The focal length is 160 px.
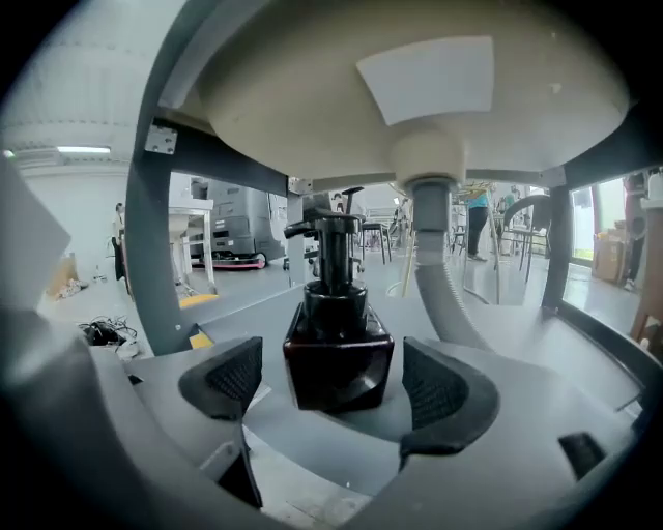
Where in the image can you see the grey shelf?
(549, 340)

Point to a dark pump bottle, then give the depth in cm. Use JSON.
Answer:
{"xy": [336, 343], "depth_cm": 8.4}

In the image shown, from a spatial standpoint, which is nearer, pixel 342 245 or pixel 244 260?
pixel 342 245

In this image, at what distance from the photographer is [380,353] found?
0.079 meters

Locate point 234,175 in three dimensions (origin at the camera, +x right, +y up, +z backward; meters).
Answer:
(-0.183, 0.171, -0.251)

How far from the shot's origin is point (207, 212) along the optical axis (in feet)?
2.381

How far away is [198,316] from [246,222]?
1.186 meters

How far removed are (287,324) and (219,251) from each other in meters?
1.379

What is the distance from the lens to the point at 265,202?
140.1 cm

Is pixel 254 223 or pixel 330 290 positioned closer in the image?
pixel 330 290

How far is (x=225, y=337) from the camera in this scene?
0.181 m

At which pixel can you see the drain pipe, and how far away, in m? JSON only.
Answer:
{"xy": [442, 280], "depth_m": 0.131}

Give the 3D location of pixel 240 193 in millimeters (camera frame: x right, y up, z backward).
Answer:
(-757, 605, -1164)

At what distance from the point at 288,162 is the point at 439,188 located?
0.190m

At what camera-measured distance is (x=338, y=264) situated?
0.295 feet

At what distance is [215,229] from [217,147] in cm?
130.2

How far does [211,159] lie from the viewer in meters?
0.205

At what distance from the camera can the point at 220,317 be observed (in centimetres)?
23.3

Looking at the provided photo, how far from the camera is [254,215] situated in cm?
126.8

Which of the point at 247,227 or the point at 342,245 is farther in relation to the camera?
the point at 247,227
